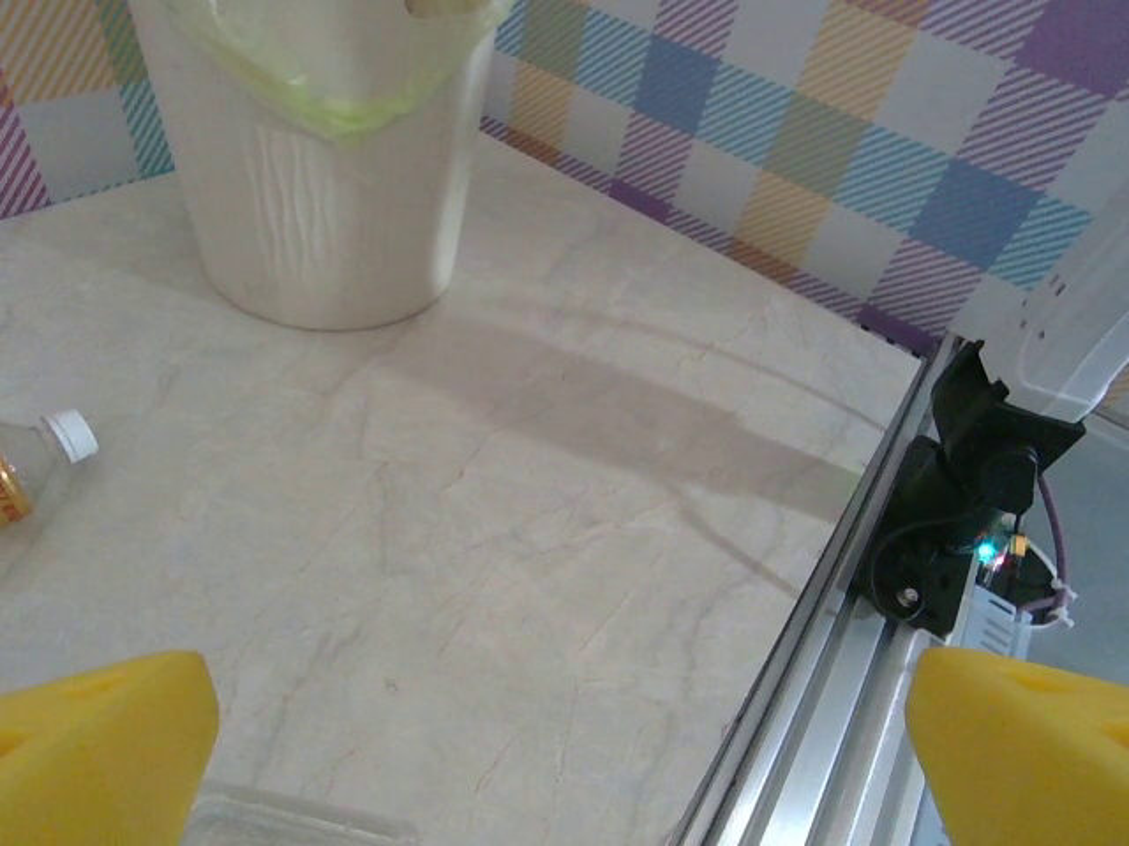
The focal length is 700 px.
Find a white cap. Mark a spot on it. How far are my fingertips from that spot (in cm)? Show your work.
Where the fingertips would meet: pixel (560, 687), depth: about 9.3 cm
White cap: pixel (67, 423), depth: about 40.1 cm
Ahead = object depth - fingertip depth = 40.1 - 9.3 = 30.8 cm
Right of the fingertips: about -28.6 cm
Down from the fingertips: about -3.6 cm
Distance = sqrt(ahead^2 + right^2 + down^2) = sqrt(30.8^2 + (-28.6)^2 + (-3.6)^2) = 42.2 cm
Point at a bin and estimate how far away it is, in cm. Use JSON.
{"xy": [320, 115], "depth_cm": 42.4}
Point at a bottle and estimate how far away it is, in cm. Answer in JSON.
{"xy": [37, 453], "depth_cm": 43.6}
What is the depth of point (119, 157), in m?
0.662
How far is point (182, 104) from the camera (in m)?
0.437
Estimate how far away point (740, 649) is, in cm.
43.5
